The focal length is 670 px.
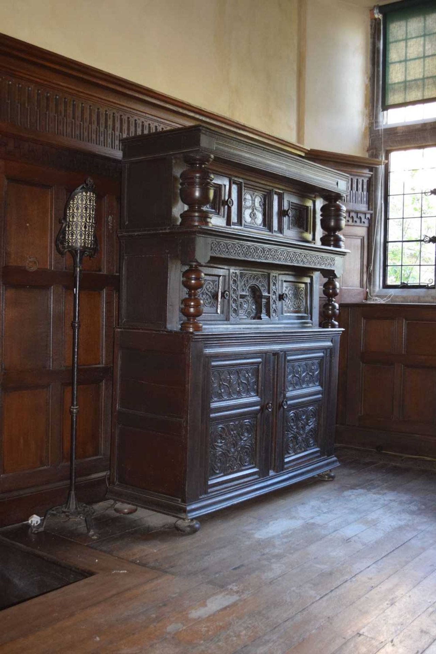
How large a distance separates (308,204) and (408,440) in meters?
2.24

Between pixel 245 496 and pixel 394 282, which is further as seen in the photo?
pixel 394 282

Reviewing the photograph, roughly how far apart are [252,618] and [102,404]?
6.18ft

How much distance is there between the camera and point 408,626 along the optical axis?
8.78 feet

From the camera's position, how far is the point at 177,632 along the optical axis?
2.54 m

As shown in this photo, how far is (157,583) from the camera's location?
2973 mm

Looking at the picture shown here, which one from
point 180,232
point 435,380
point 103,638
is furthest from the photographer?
point 435,380

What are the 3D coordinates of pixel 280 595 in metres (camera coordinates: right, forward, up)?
(0.27, 2.91, -1.16)

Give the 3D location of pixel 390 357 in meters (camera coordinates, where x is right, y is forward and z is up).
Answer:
(1.50, 5.82, -0.26)

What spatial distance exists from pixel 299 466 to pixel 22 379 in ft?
6.59

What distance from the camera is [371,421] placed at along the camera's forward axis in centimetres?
592

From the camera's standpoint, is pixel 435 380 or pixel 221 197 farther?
pixel 435 380

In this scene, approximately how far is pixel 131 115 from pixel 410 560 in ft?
10.0

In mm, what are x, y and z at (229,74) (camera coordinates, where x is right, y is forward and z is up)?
(90, 5145, 1934)

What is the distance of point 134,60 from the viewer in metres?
4.31

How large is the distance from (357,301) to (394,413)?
3.69 feet

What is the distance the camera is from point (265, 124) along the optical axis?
5.58 m

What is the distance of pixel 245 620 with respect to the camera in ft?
8.75

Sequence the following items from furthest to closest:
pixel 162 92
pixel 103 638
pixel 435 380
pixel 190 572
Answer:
pixel 435 380, pixel 162 92, pixel 190 572, pixel 103 638

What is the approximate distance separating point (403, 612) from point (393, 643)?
0.30 metres

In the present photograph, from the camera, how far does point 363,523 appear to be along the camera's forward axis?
3.94 m

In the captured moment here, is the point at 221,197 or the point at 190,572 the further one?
the point at 221,197

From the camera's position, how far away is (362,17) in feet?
20.9
